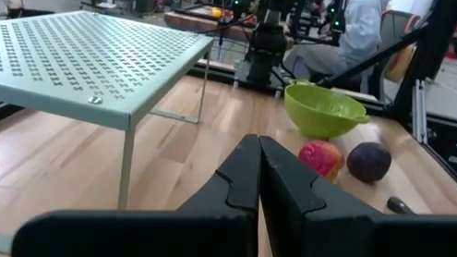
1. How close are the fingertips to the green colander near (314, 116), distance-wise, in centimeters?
It measures 41.5 cm.
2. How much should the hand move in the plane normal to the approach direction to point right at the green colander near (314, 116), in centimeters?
Move 13.1 cm to the right and 13.9 cm down.
